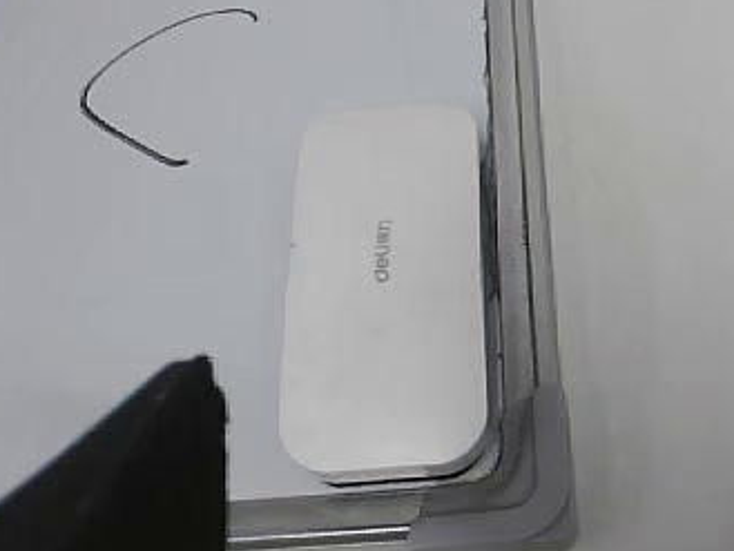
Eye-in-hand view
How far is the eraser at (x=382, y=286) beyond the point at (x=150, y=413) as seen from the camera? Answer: Approximately 230 millimetres
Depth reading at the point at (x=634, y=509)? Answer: Approximately 323 millimetres
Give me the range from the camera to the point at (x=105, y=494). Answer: Approximately 94 millimetres
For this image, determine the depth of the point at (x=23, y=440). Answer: Approximately 368 millimetres
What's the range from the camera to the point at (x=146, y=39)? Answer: Approximately 456 millimetres
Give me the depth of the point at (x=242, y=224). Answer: Approximately 397 millimetres
